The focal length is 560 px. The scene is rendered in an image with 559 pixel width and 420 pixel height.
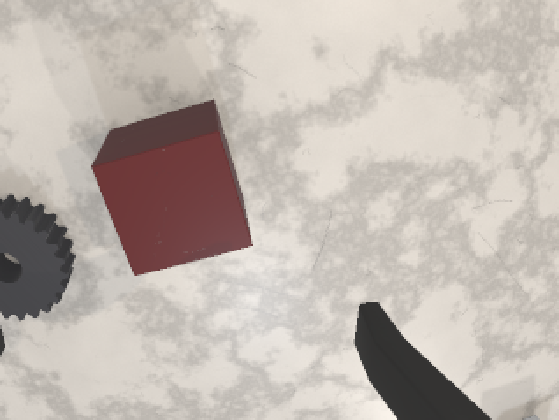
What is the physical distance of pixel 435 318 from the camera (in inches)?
12.24

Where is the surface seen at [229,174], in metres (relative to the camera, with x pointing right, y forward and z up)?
(-0.018, 0.204, 0.013)

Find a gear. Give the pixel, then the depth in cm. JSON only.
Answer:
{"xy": [20, 239], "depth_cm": 23.4}

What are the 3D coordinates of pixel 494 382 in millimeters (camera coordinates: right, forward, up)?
(146, 344, -117)

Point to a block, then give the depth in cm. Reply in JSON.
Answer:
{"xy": [173, 188], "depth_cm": 20.3}

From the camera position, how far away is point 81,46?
221mm

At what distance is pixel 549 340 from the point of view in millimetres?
337

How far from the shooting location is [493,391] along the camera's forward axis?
13.69 inches

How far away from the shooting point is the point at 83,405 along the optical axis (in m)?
0.305

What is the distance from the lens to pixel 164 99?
0.237 meters

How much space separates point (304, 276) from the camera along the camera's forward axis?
28.5cm

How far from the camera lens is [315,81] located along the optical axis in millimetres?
243
